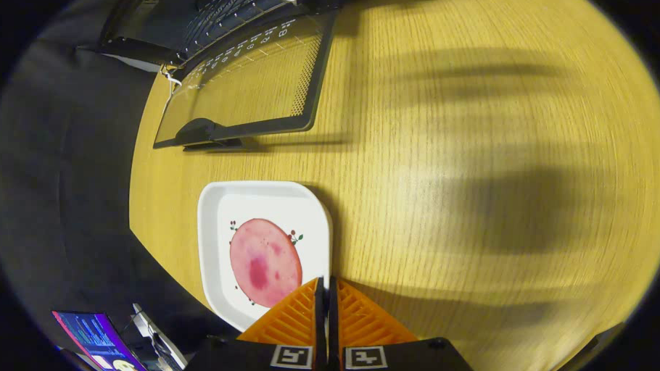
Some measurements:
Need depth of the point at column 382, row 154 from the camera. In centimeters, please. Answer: 13.1
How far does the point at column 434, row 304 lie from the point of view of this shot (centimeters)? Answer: 11.2
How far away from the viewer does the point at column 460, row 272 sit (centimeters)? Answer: 10.5
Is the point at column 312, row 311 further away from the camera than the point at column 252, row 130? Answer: No
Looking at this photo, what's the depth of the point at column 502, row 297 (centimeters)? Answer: 8.9
